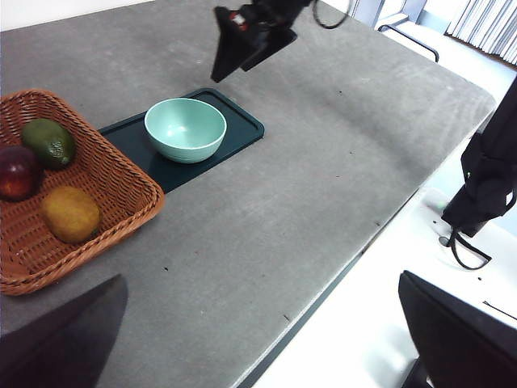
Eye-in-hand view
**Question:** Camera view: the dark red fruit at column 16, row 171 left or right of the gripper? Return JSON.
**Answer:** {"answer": "left"}

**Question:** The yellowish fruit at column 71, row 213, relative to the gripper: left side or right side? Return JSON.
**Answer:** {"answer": "left"}

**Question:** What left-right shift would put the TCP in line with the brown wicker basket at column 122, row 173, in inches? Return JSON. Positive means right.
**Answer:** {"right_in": -7.2}

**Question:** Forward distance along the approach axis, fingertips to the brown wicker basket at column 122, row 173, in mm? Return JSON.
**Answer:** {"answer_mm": 348}

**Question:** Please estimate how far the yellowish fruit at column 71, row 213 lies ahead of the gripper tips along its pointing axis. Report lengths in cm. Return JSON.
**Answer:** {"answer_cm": 28.1}

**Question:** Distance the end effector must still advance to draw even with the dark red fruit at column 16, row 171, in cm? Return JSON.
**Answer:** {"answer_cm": 31.4}

